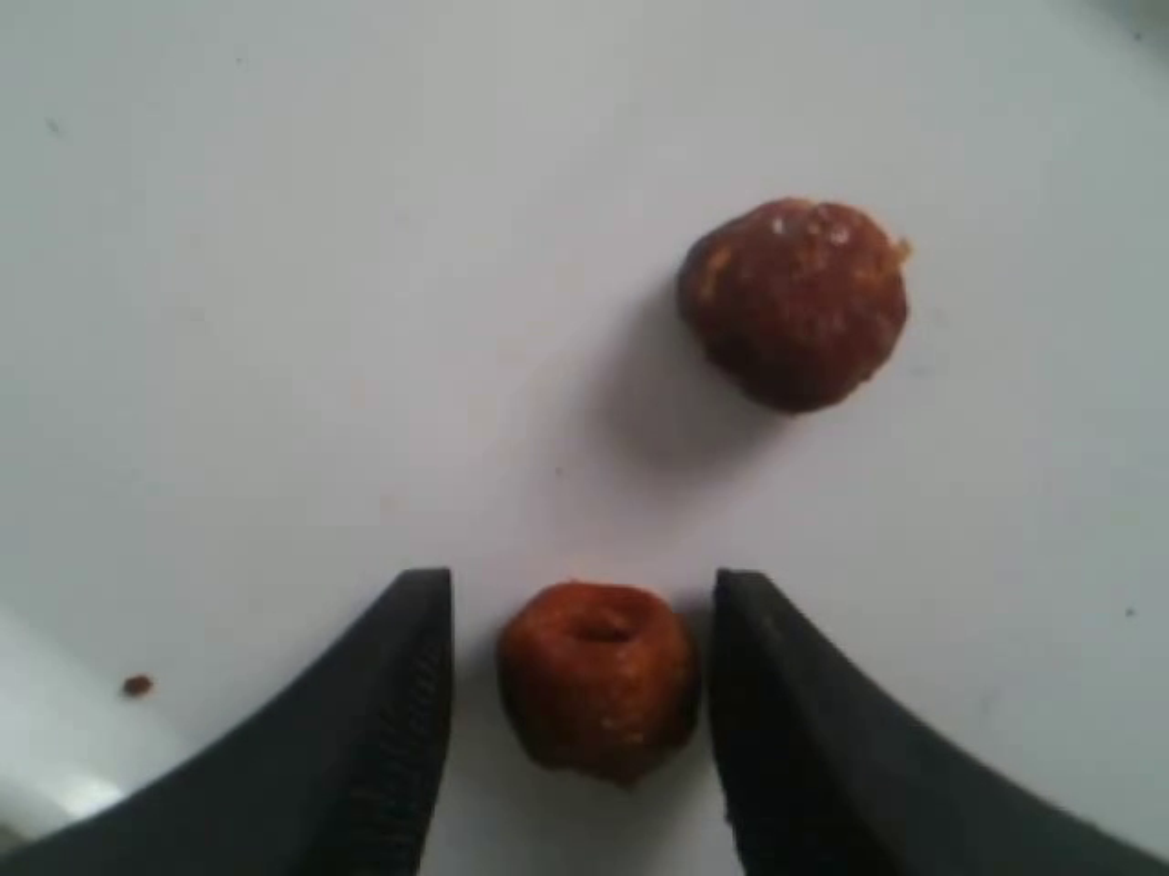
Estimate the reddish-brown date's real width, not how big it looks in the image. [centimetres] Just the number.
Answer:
2.6
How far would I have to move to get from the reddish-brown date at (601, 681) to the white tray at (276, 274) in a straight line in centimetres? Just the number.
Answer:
7.1
